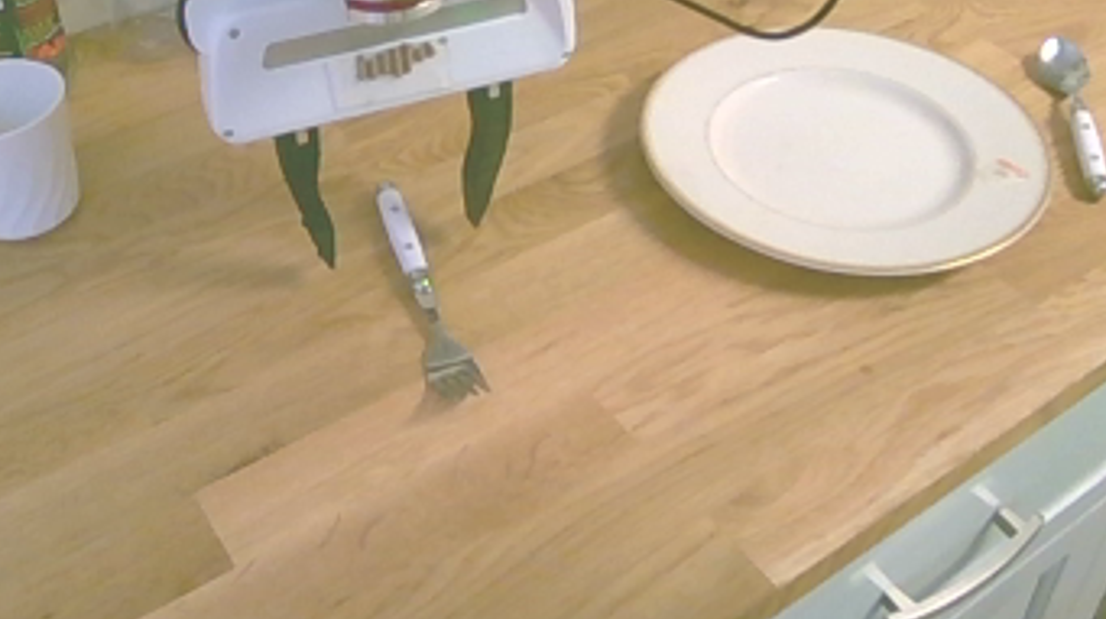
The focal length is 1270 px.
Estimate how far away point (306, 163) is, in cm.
67.8
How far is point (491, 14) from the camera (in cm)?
66.9
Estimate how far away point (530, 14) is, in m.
0.675
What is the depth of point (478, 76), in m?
0.682
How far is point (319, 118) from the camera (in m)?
0.660
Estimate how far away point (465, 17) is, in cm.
66.4
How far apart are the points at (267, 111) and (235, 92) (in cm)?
2.1
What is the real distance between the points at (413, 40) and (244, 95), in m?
0.090
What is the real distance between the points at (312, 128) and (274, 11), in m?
0.076
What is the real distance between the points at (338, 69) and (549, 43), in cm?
11.7
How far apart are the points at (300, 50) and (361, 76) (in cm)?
3.6
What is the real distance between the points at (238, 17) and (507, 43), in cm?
14.6
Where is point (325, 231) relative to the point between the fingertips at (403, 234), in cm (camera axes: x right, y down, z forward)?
-4.1, -0.5, -3.5
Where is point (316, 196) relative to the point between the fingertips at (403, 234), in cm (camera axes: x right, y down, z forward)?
-4.4, -2.5, -5.0
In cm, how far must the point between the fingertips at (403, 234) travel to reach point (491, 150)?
7.4
